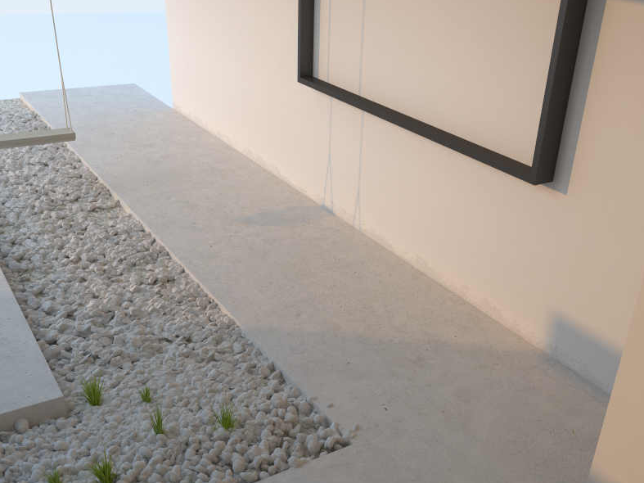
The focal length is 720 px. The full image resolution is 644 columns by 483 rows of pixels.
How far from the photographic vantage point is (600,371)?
2.89 meters

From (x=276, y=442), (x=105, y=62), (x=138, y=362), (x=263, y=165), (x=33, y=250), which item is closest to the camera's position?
(x=276, y=442)

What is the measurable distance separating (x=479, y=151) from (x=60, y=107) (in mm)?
4563

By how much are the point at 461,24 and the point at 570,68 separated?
25.5 inches

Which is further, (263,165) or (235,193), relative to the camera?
(263,165)

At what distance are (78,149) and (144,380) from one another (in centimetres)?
306

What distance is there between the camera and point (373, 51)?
12.6 ft

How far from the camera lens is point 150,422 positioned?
2658 mm

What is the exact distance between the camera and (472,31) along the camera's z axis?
3178 mm

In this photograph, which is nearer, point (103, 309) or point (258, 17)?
point (103, 309)

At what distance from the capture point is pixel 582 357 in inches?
117

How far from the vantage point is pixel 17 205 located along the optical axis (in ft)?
15.0

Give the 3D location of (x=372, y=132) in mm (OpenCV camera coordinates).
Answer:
(279, -594, 4009)

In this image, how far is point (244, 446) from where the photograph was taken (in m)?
2.52

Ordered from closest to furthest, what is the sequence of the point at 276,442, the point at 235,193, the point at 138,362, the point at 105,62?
the point at 276,442 → the point at 138,362 → the point at 235,193 → the point at 105,62

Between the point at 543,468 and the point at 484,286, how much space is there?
1.13 metres

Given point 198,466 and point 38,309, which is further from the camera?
point 38,309

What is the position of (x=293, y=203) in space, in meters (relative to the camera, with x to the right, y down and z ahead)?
(-0.18, -0.24, 4.69)

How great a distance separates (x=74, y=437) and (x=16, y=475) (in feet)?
0.75

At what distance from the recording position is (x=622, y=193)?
266 centimetres

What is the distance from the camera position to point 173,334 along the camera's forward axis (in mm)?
3248

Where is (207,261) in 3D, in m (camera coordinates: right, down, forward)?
(-0.61, 0.11, 3.89)

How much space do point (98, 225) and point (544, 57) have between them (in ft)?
9.00
